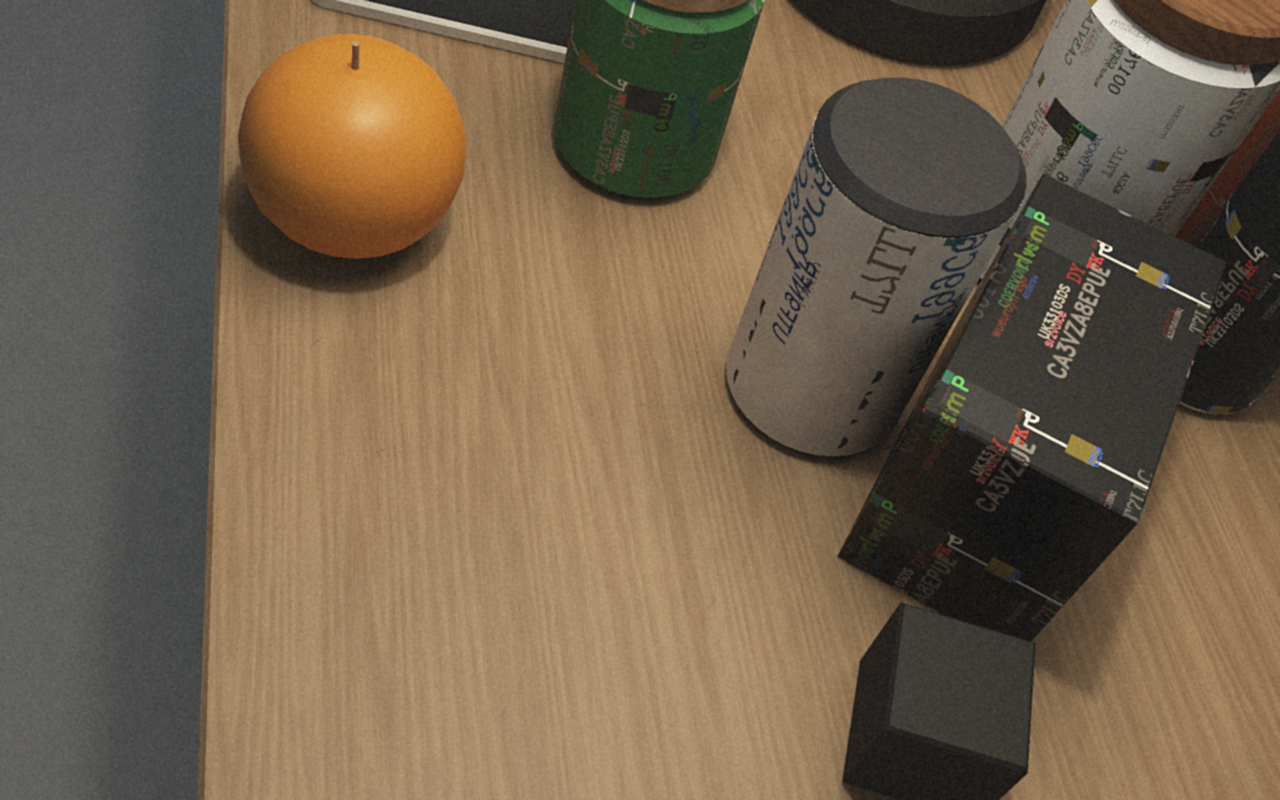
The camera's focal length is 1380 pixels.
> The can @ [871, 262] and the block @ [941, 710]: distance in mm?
They're about 130 mm apart.
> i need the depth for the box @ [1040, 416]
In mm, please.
I'd say 400 mm.
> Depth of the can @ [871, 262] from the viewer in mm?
Somewhere near 403 mm.
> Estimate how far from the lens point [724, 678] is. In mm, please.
427 mm, roughly.
